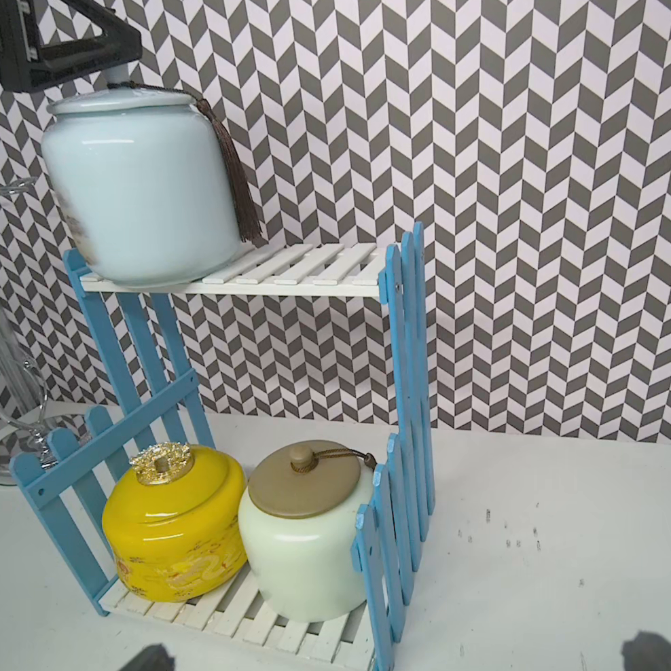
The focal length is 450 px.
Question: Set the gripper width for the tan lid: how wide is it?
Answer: The tan lid: about 60mm.

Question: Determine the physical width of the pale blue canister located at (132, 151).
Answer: Close to 122mm.

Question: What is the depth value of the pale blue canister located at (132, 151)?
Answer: Approximately 311mm.

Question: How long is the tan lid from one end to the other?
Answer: Approximately 115mm.

